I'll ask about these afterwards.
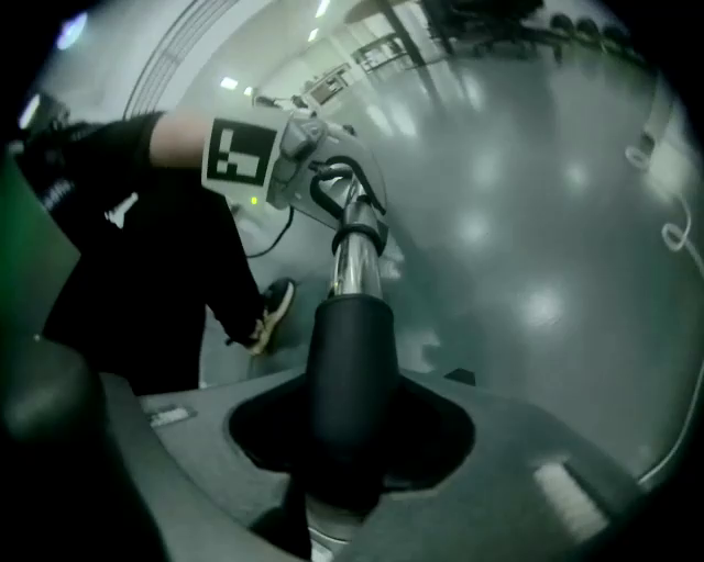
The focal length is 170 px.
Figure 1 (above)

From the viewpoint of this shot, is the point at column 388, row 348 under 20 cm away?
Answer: yep
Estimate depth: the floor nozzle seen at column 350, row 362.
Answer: approx. 8.0 cm
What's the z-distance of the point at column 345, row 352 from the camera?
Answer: approx. 8.3 cm
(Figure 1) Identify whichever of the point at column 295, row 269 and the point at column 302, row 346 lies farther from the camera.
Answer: the point at column 295, row 269
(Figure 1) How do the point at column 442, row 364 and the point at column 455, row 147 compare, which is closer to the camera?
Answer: the point at column 442, row 364
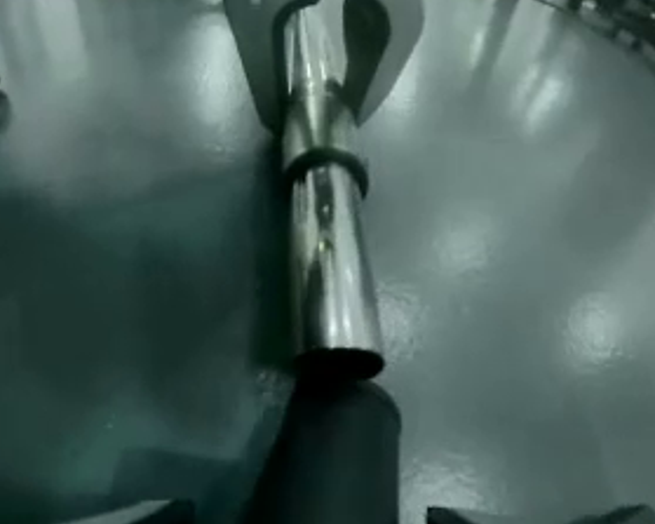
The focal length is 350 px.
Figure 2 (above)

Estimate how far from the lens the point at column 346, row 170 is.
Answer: approx. 17.3 cm
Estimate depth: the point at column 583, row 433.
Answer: approx. 14.3 cm
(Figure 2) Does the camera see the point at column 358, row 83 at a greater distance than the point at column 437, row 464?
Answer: yep
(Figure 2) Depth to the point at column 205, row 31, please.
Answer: approx. 39.3 cm
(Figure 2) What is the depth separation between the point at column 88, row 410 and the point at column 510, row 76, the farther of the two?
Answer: approx. 31.0 cm
